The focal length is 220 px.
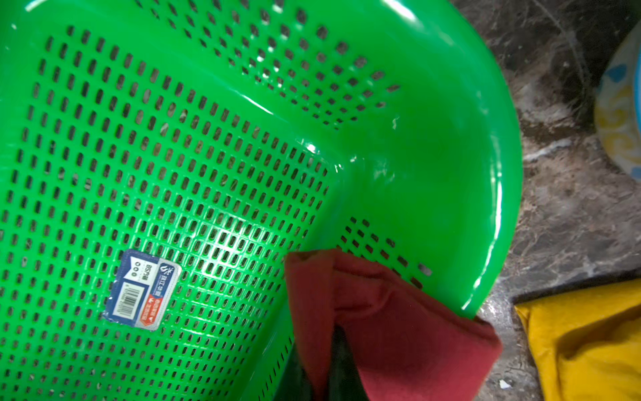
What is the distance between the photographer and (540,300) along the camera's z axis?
149 millimetres

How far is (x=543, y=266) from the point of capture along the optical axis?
5.89 inches

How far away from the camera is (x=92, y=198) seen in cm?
14.0

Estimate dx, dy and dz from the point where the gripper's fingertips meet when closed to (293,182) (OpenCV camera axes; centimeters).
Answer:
(-1.6, -6.5, 5.6)

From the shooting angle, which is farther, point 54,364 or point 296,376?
point 54,364

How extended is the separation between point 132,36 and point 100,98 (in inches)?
1.57

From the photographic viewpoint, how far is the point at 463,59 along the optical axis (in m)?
0.062

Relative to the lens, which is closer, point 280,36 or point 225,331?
point 280,36

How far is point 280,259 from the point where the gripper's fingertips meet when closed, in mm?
76

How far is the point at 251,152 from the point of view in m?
0.143

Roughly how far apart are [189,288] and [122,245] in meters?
0.051

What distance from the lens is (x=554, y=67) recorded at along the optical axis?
0.138m

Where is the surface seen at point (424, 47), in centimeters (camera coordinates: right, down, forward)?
(3.0, -4.1, 6.2)

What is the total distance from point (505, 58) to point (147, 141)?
23.0cm

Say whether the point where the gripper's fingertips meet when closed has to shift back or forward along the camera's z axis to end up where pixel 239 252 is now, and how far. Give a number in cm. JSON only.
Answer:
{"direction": "forward", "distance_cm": 6.5}

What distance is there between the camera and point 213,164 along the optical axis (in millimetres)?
144

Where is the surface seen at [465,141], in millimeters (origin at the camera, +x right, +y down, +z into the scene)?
(47, -19, 71)

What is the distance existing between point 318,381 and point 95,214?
0.557ft

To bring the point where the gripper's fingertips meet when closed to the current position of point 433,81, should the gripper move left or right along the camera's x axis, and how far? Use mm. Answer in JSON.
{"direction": "right", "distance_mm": 34}

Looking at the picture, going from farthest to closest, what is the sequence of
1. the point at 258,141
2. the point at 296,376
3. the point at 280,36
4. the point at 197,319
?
the point at 197,319 > the point at 258,141 > the point at 280,36 > the point at 296,376

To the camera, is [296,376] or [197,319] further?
[197,319]

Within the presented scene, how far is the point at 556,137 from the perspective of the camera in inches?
5.57

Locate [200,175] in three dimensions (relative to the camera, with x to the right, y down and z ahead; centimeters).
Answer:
(-7.5, -1.8, 14.6)

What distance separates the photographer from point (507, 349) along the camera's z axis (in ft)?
0.520

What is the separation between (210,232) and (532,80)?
0.749 feet

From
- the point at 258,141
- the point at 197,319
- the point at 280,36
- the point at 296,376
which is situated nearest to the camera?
the point at 296,376

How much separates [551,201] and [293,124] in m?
0.172
